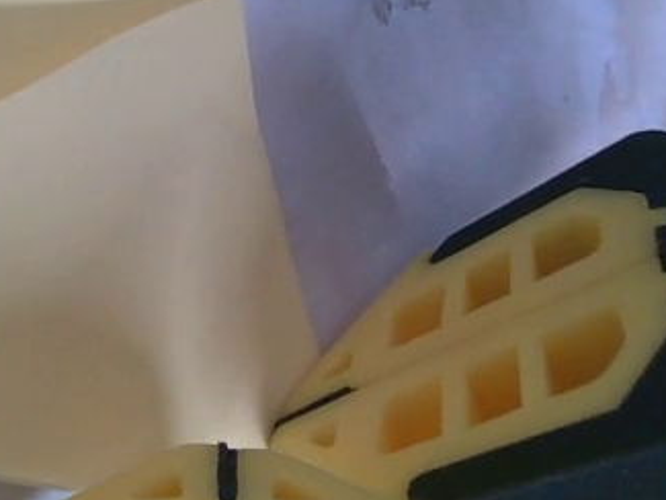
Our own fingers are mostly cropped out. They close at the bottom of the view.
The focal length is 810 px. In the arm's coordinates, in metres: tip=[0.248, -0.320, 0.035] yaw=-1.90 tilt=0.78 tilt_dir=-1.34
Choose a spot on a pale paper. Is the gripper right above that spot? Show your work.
Pale paper: at (46, 294)
Spot straight below the gripper: (134, 442)
Gap right in the image ≈ -0.012 m
Gap up in the image ≈ 0.021 m
Image right, in the arm's axes = (cos(yaw), sin(yaw)) = (cos(-1.90), sin(-1.90)) = (-0.323, -0.946)
Image up, in the arm's axes = (-sin(yaw), cos(yaw)) = (0.946, -0.323)
Move = gap right * image right + gap up * image up = -0.012 * (-0.323, -0.946) + 0.021 * (0.946, -0.323) = (0.024, 0.005) m
Target = tip + move = (0.248, -0.320) + (0.024, 0.005) = (0.272, -0.315) m
Distance to move = sqrt(0.024^2 + 0.005^2) = 0.025 m
Lined up (within 0.02 m)? 0.025 >= 0.02, so no
